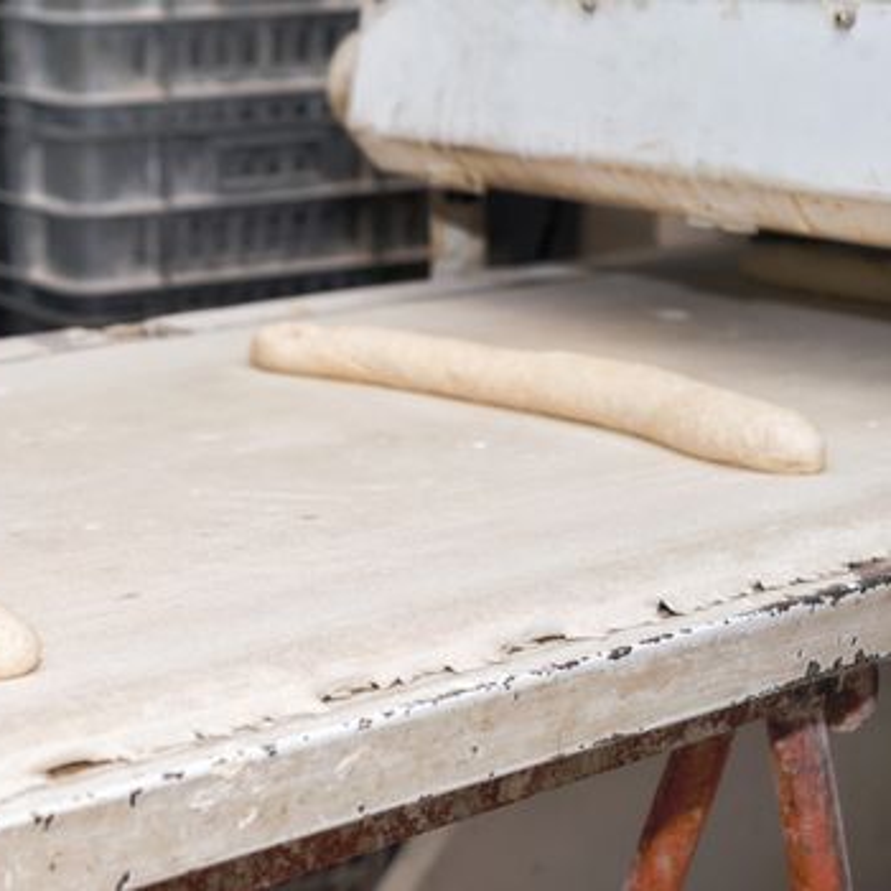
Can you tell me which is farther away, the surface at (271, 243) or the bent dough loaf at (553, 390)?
surface at (271, 243)
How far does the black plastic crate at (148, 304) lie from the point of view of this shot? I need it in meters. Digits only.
3.31
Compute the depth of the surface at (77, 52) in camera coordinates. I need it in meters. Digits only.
3.20
